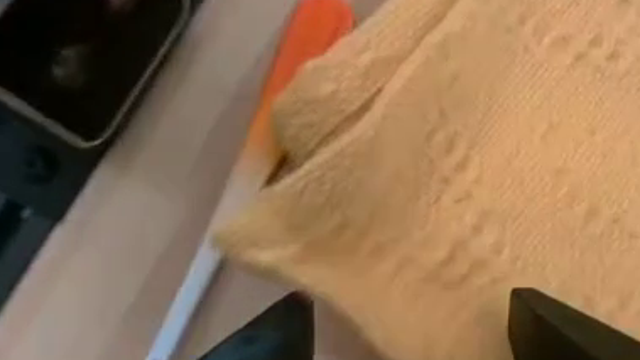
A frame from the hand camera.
- What left/right and up/down correction puts the towel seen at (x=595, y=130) dead ahead of the jaws? No need to be exact.
- Right by 5 centimeters; up by 3 centimeters
- what's the forward distance to the towel from the fingertips along the tool axis
No need to be exact.
- Approximately 3 centimeters
